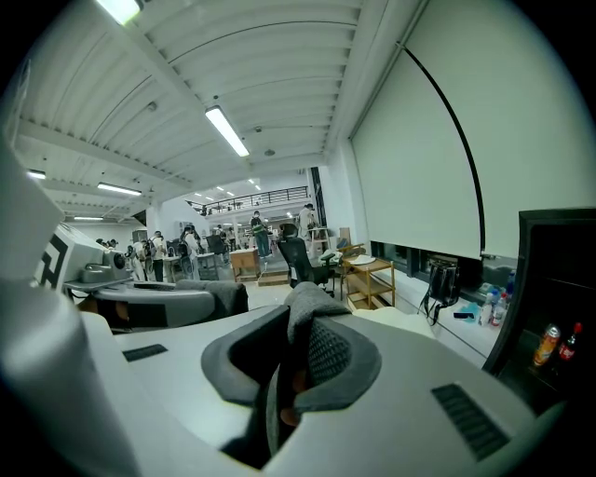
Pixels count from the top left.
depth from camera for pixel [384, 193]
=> Roughly 1.549 m
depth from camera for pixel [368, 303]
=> Roughly 1.558 m
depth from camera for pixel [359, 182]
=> Roughly 2.140 m
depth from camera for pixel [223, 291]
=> Roughly 0.127 m
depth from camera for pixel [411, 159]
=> Roughly 0.986 m
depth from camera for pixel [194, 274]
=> Roughly 2.879 m
